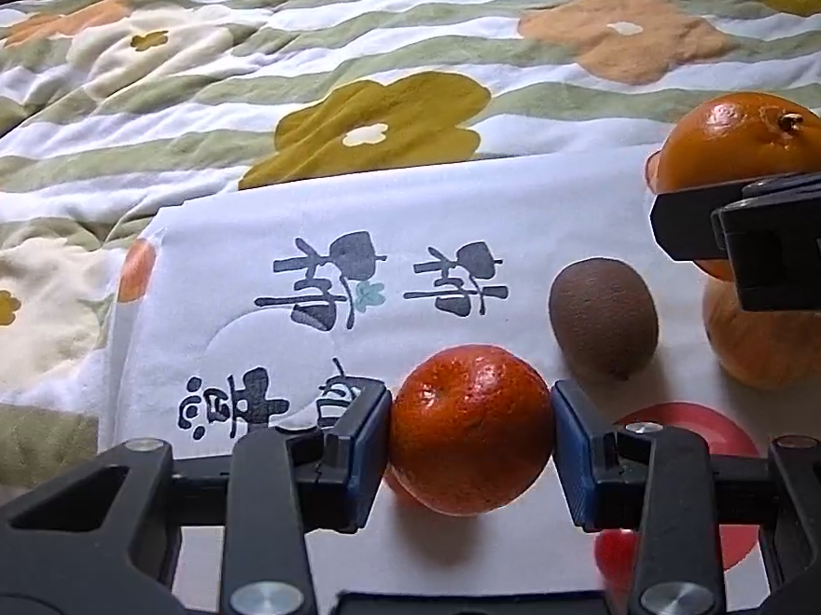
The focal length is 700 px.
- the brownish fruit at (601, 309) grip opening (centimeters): 4.8
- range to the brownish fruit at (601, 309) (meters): 0.299
